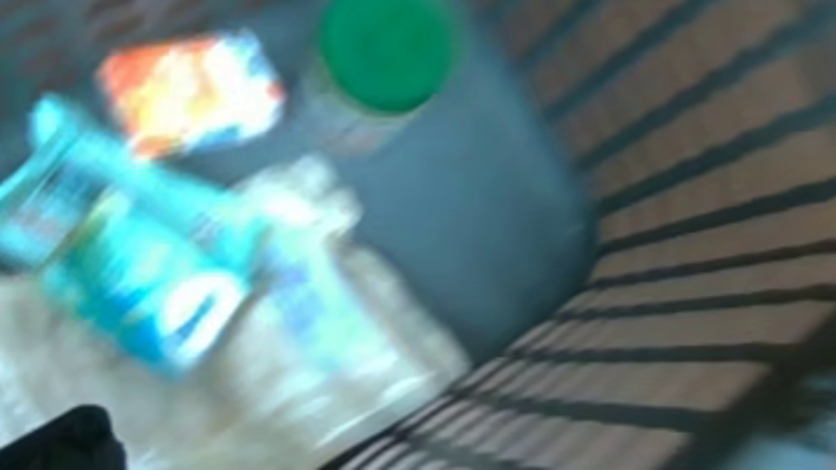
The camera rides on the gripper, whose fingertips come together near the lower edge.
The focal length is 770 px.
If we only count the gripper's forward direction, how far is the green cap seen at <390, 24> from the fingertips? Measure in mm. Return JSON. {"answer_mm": 305}
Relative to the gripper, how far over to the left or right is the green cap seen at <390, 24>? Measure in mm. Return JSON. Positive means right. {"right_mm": -31}
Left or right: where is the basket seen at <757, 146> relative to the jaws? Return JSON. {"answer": "right"}
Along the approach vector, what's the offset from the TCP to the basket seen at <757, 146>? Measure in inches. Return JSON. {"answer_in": 9.8}
